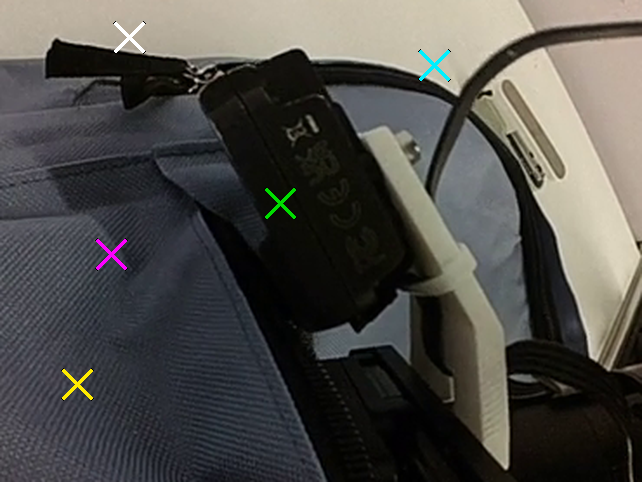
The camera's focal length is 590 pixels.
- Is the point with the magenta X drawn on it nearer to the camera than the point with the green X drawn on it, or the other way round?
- the point with the green X drawn on it
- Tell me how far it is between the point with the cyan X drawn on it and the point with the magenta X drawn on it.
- approximately 0.394 m
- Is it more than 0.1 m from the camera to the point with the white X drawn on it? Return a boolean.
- true
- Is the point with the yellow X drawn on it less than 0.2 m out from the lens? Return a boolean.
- true
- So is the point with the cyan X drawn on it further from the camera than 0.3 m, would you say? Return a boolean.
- true
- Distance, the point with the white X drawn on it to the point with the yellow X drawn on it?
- approximately 0.232 m
